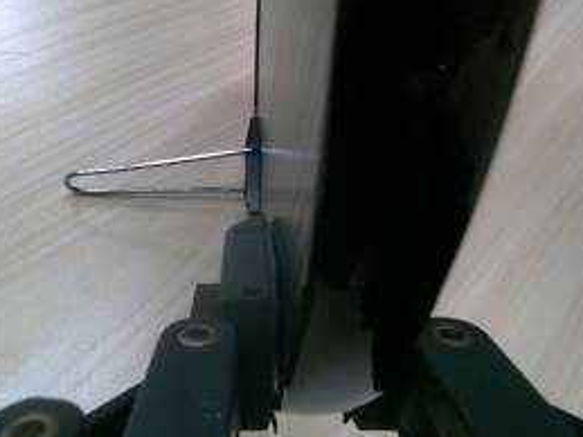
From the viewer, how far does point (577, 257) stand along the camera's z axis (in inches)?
9.67

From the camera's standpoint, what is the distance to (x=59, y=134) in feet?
0.649

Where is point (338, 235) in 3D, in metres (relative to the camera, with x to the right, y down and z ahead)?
(0.005, 0.002, 0.055)

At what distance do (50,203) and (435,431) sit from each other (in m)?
0.163

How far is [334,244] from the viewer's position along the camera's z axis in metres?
0.056

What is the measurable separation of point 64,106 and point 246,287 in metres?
0.166

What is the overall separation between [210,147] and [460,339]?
0.534 feet

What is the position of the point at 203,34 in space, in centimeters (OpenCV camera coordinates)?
(-4.7, -9.7, 25.7)

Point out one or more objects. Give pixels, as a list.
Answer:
- thin tray wall [311,127]

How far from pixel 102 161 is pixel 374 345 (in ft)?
0.535

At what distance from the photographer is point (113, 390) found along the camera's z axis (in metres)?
0.152

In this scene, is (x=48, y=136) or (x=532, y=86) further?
(x=532, y=86)

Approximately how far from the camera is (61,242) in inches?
6.82

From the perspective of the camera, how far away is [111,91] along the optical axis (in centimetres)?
21.8

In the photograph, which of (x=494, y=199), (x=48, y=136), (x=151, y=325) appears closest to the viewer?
(x=151, y=325)

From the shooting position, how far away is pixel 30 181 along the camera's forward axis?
0.599ft

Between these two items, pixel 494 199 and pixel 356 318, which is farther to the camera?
pixel 494 199

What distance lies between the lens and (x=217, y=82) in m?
0.241
